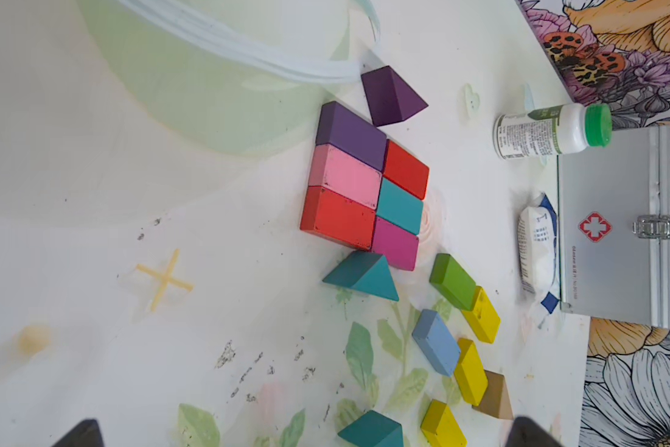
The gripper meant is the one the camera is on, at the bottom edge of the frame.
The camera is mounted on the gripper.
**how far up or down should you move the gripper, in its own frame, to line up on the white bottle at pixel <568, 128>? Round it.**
Down by 3 cm

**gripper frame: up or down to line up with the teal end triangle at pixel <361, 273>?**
Down

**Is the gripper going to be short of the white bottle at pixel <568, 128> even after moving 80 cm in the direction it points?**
No

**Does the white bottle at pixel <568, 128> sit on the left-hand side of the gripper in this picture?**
No

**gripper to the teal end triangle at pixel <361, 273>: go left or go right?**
Right

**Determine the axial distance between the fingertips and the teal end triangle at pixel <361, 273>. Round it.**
18 cm

